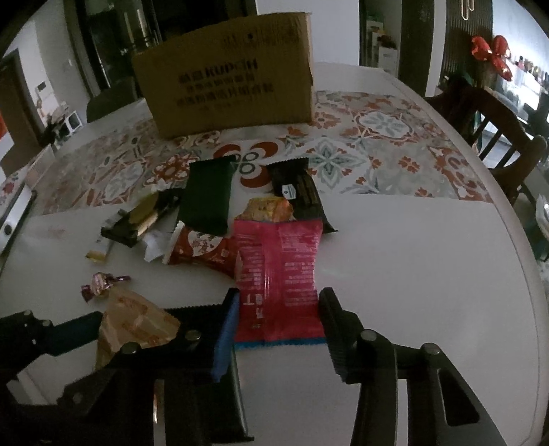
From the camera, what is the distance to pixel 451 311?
0.106 meters

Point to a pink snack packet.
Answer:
(277, 274)

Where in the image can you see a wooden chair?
[509,119]

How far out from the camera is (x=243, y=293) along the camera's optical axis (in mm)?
113

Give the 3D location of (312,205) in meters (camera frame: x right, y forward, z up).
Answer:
(0.028, 0.163, 0.013)

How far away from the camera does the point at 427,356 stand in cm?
5.6

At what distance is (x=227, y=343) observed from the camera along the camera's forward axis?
0.079 metres

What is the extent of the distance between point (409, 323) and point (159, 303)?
6.72 inches

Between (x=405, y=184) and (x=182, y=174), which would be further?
(x=182, y=174)

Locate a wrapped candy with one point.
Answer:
(98,283)

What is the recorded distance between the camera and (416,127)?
25.1cm

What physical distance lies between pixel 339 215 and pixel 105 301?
20.9 centimetres

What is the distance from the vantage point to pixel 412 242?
14.3 centimetres

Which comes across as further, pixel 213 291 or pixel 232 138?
pixel 232 138

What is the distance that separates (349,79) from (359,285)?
467 mm

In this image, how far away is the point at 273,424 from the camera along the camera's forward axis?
83mm

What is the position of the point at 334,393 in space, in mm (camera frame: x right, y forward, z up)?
(32, 91, -93)

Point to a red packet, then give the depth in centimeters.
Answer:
(202, 248), 14.1 centimeters

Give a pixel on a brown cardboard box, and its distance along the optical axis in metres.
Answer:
(227, 84), 0.225 metres

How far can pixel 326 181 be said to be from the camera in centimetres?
19.2

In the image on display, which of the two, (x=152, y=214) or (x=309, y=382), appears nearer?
(x=309, y=382)

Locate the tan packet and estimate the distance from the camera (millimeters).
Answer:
[134,320], 97 millimeters

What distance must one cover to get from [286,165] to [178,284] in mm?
136
